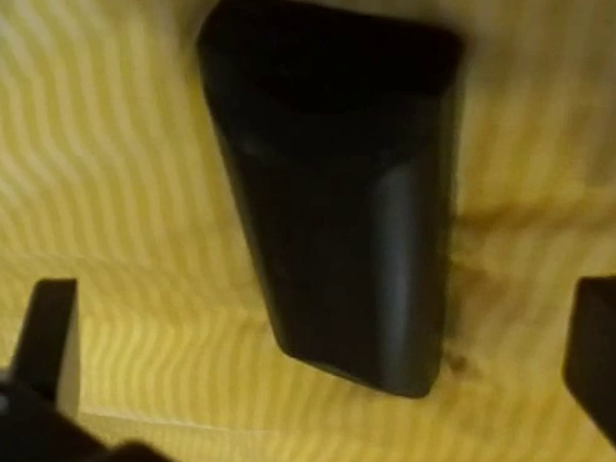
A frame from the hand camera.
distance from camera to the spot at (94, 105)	22.3 cm.
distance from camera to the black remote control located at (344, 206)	20.9 cm.
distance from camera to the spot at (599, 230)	21.5 cm.
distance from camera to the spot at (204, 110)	21.5 cm.
